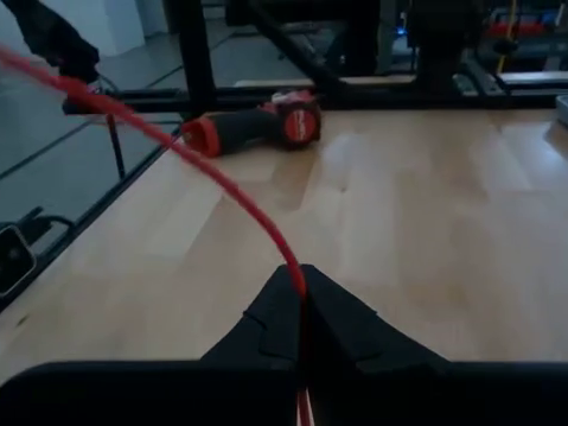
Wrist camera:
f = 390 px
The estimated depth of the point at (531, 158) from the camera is 16.8 inches.
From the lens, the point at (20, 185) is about 82.9 inches away.
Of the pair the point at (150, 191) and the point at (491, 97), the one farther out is the point at (491, 97).
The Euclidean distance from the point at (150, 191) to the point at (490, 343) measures 13.5 inches.
